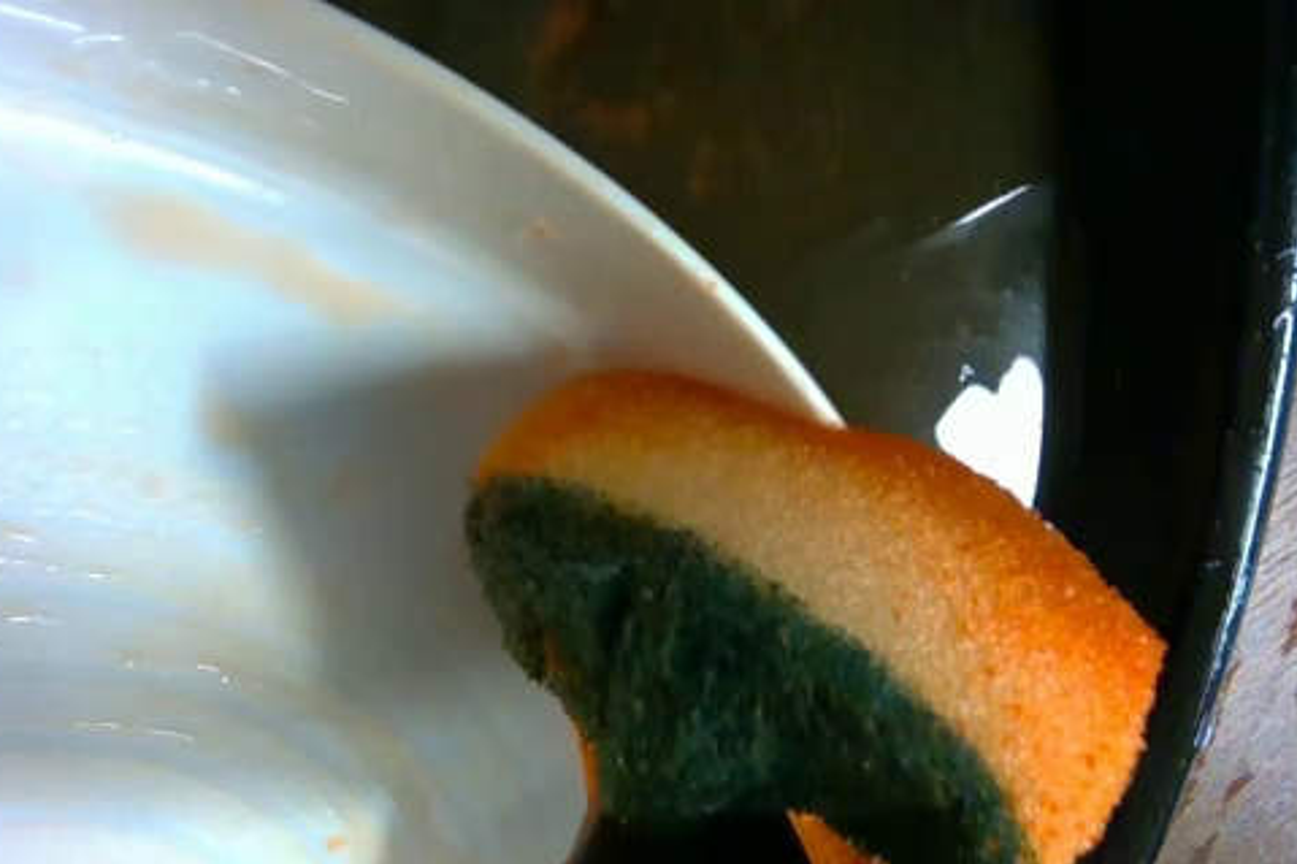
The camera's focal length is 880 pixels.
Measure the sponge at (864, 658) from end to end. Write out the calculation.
True size ≈ 5.3 cm
Opposite edges: (470, 543), (1141, 740)
Apparent size = √((1141 - 470)² + (740 - 543)²) = 699 px
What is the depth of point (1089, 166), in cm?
9.8
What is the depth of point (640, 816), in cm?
6.8
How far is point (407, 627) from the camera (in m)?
0.081
